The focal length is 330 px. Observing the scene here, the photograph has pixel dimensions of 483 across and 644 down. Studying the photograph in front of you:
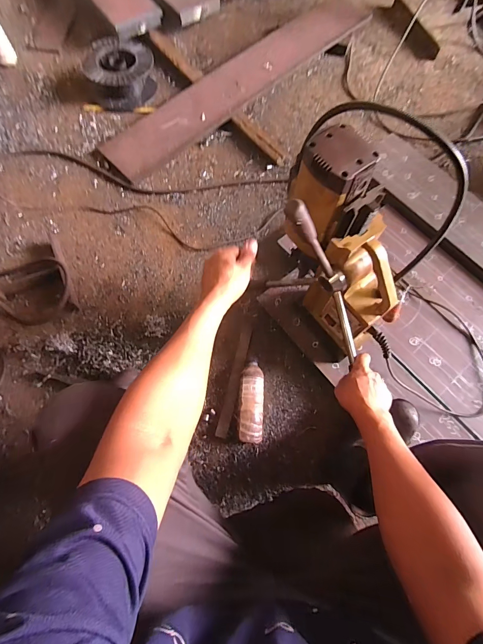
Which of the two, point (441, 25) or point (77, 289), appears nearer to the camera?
point (77, 289)

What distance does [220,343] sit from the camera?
0.98 m

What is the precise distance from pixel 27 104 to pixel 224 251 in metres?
1.39

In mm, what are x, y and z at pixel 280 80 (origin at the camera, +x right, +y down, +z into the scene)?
(165, -1007, 1391)

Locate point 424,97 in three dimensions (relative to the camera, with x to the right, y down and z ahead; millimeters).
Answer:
(767, -935, 1387)

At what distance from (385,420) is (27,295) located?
105.5 cm

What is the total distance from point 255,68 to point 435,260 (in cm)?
104.9

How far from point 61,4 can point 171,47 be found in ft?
2.21

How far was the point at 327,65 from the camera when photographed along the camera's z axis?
143.8cm

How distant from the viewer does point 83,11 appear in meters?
1.60

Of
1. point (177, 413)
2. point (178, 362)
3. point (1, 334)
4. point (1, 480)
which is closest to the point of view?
point (177, 413)

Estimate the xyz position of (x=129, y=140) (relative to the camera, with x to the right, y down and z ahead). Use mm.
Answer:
(-426, -688, 1268)

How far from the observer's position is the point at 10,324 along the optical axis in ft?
3.23

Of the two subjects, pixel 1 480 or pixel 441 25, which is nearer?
pixel 1 480

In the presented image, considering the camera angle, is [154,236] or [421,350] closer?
[421,350]

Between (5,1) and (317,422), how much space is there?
231.9 cm

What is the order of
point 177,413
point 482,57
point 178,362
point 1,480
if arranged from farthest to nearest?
1. point 482,57
2. point 1,480
3. point 178,362
4. point 177,413

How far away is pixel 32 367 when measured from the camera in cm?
95.7

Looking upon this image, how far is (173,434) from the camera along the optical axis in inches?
13.71

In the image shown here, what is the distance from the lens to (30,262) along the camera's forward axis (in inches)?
42.55

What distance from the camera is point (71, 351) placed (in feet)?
2.98

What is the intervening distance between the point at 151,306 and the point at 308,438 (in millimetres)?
599

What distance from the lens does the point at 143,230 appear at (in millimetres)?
1130
